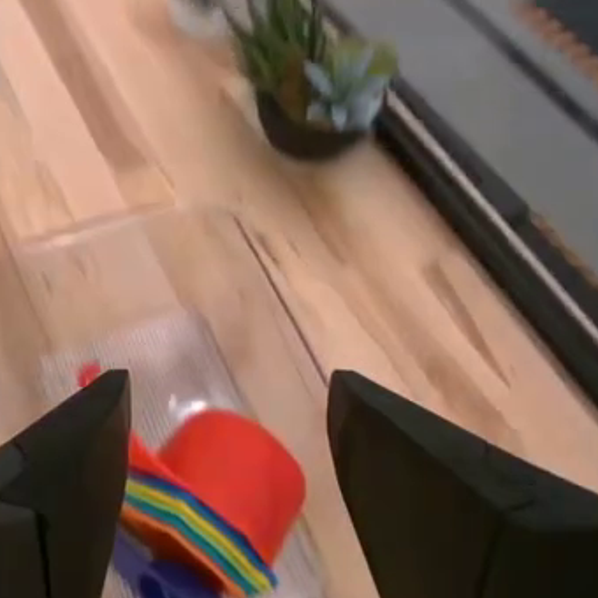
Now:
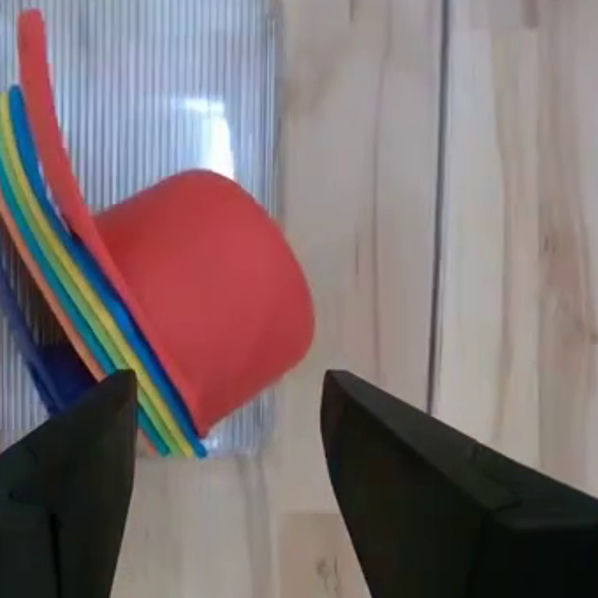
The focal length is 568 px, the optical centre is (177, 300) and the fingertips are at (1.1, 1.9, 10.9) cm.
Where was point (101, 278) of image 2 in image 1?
[169, 486]
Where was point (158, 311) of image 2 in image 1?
[209, 489]
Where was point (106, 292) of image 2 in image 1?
[174, 491]
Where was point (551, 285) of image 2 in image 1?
[451, 397]
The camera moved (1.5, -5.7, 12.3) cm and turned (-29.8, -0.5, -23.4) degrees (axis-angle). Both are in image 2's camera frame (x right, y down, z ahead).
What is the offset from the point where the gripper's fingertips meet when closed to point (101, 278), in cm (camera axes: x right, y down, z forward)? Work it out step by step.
Match in image 1: (169, 486)
Lens distortion: small
With the camera's turn undone = (169, 486) rotated by (29.8, 0.5, 23.4) degrees = (163, 174)
Shift in y = 174 - 278 = -104 px
Pixels from centre = 174 - 300 = -126 px
Depth = (focal length · move down - pixels from centre · move ahead) / shift = (568 · (-5.7) - (-126) · 12.3) / (-104) = (-3237.6 - (-1549.8)) / (-104) = -1687.8 / (-104) = 16.2 cm
Right of the camera = (x - centre x) · depth / focal length = (101 - 177) · 16.2 / 568 = -2.2 cm
Down from the camera = (y - centre y) · depth / focal length = (278 - 300) · 16.2 / 568 = -0.6 cm
From the fingertips = (right, down, depth) - fingertips = (-2.2, -0.6, 16.2) - (1.1, 1.9, 10.9) = (-3.3, -2.5, 5.3) cm
Would closing now pinch that exact spot? no
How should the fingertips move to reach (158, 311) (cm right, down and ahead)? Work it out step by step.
Match in image 1: (209, 489)
Lens distortion: small
With the camera's turn undone = (209, 489) rotated by (29.8, 0.5, 23.4) degrees = (197, 192)
Shift in y = 192 - 311 = -119 px
Pixels from centre = 192 - 300 = -108 px
Depth = (focal length · move down - pixels from centre · move ahead) / shift = (568 · (-5.7) - (-108) · 12.3) / (-119) = (-3237.6 - (-1328.4)) / (-119) = -1909.2 / (-119) = 16.0 cm
Right of the camera = (x - centre x) · depth / focal length = (158 - 177) · 16.0 / 568 = -0.5 cm
Down from the camera = (y - centre y) · depth / focal length = (311 - 300) · 16.0 / 568 = 0.3 cm
From the fingertips = (right, down, depth) - fingertips = (-0.5, 0.3, 16.0) - (1.1, 1.9, 10.9) = (-1.6, -1.6, 5.1) cm
Would closing now pinch that exact spot? no
